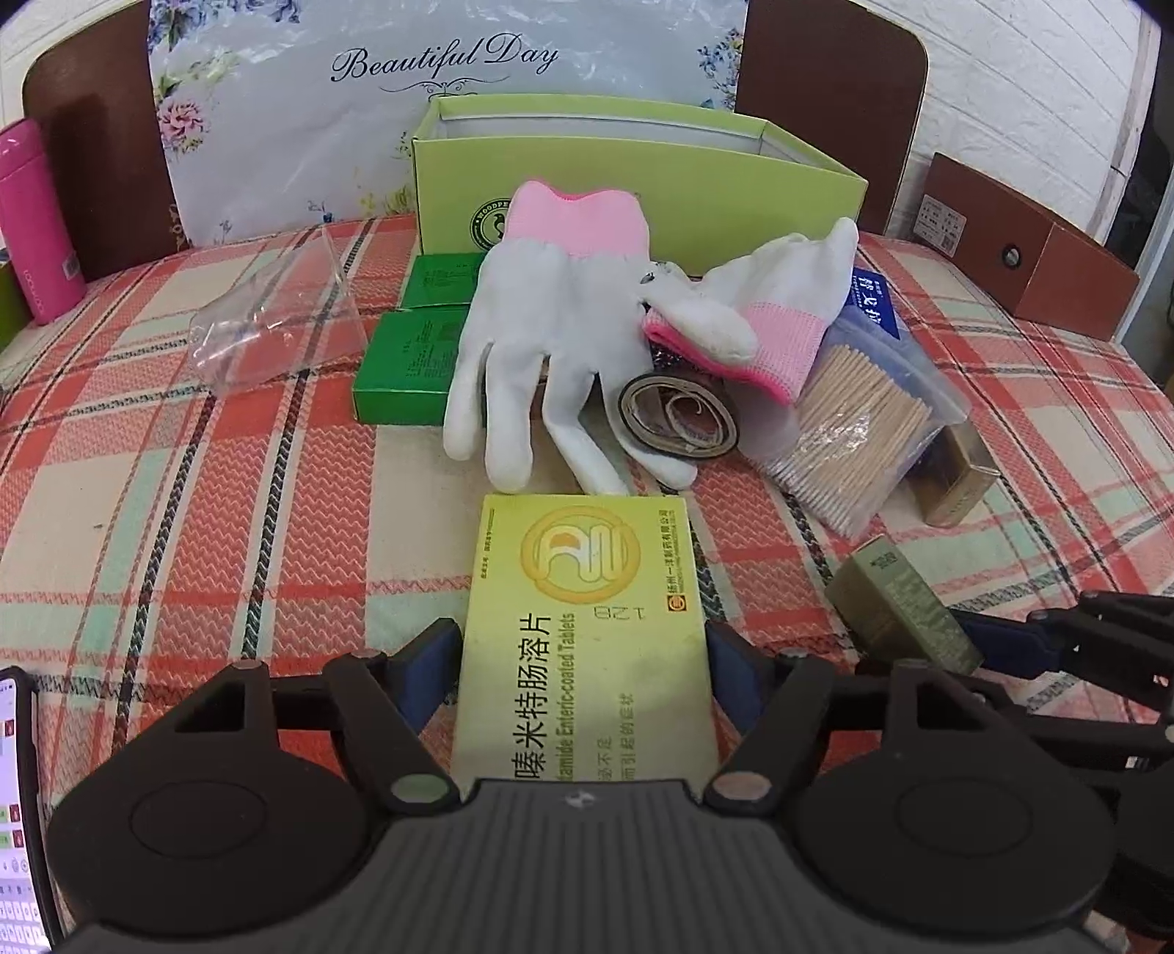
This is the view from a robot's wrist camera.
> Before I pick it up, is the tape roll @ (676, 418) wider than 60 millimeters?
no
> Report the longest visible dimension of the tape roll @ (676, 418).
approximately 43 millimeters
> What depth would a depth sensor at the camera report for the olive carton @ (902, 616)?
approximately 149 millimeters
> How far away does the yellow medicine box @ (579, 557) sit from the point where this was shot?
approximately 152 millimeters
